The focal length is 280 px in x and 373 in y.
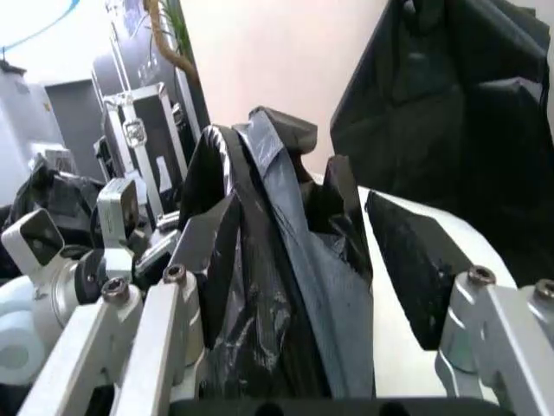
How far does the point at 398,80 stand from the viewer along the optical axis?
0.407m

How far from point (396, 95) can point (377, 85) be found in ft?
0.098

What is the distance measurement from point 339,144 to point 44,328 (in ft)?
1.408

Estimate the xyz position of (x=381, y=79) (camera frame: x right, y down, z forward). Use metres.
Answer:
(0.161, -0.145, 0.414)

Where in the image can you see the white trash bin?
(394, 338)

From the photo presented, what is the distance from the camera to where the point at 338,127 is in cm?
44.8

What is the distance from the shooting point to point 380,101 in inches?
16.62

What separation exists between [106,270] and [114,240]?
1.14 inches

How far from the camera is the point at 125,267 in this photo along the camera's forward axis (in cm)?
30.1

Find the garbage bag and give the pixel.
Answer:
(269,286)

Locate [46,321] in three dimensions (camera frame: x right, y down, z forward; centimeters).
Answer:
(-25.5, 9.4, 31.4)

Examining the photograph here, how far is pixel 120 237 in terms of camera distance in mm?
303

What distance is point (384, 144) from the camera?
1.426 ft

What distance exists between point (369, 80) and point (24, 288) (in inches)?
19.06

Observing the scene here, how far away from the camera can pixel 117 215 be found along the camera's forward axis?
29.6cm

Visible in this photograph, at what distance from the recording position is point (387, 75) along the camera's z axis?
0.411 metres
